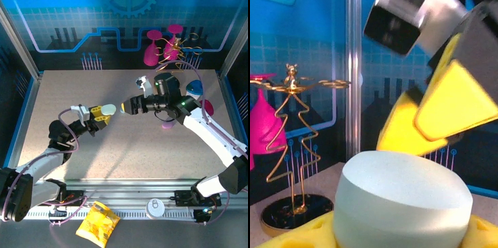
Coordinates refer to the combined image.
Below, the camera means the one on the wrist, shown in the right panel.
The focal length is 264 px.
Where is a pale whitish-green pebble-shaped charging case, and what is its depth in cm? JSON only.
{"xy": [403, 209], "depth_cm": 6.0}
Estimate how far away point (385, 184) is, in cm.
7.0
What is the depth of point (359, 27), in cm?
84.6
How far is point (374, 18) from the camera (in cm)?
19.8
